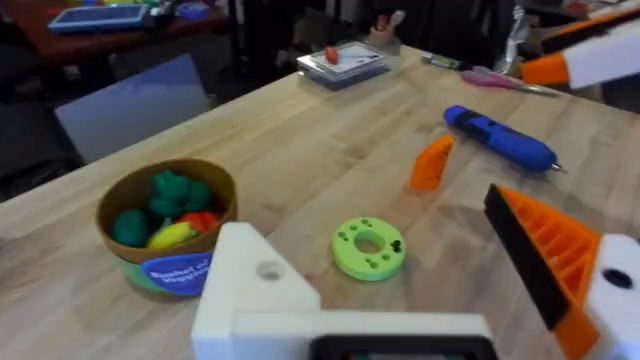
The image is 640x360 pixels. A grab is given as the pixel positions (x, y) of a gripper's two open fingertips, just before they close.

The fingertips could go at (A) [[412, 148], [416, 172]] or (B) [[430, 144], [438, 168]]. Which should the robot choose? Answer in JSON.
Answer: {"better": "B", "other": "misses"}

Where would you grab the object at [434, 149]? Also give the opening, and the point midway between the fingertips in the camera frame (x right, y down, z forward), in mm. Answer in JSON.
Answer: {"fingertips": [[414, 146], [451, 168]], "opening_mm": 66, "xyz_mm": [164, -38, 518]}

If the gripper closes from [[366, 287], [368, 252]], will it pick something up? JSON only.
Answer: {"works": true}

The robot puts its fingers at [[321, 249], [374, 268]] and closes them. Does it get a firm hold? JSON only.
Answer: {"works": false, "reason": "finger_hits_object"}

